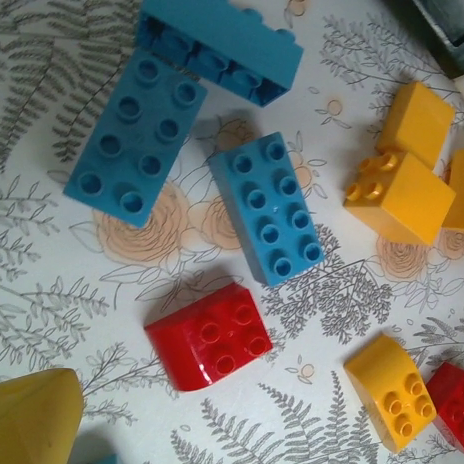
A grasp on the yellow brick at (x=388, y=384) requires a jaw opening of about 3.4 cm.
The width of the longer blue brick at (x=144, y=125) is 3.1 cm.
The object referred to as the yellow brick at (x=388, y=384) is roughly 5.4 cm long.
